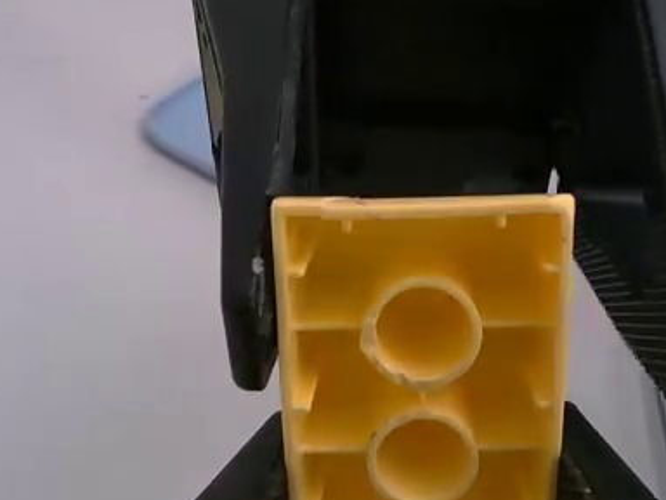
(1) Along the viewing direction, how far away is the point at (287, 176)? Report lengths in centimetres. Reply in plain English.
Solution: Seen from the camera, the point at (287, 176) lies at a depth of 8.3cm.
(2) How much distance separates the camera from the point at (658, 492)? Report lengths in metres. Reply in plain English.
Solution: The camera is separated from the point at (658, 492) by 0.503m.
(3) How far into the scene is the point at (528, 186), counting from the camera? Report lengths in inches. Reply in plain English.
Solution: The range from the camera to the point at (528, 186) is 5.9in.
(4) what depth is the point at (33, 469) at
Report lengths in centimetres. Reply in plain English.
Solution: From the lens, the point at (33, 469) is about 33.6cm away.
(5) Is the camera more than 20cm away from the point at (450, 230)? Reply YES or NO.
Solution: NO
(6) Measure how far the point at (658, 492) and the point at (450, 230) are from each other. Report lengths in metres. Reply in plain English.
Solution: The segment joining the point at (658, 492) and the point at (450, 230) has a length of 0.523m.
